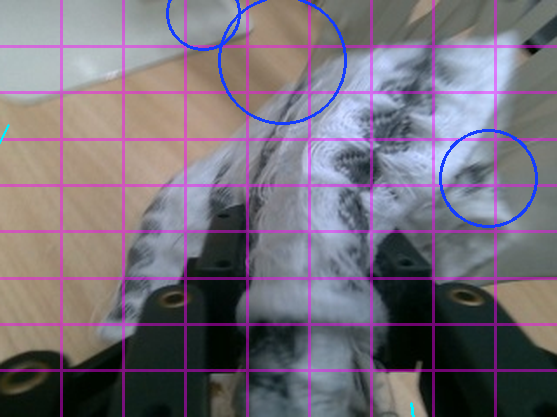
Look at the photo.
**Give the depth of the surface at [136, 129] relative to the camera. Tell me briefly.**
It's about 15.5 cm away.

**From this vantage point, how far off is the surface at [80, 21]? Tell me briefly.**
Maybe 16.7 cm.

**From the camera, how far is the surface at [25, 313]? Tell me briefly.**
I'd estimate 11.0 cm.

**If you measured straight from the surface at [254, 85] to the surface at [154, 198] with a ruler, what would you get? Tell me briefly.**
Roughly 9.1 cm.

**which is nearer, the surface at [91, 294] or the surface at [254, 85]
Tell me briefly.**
The surface at [91, 294] is the nearer one.

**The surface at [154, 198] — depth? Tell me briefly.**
Its depth is about 13.8 cm.

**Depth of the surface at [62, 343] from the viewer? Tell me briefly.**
That's 11.1 cm.

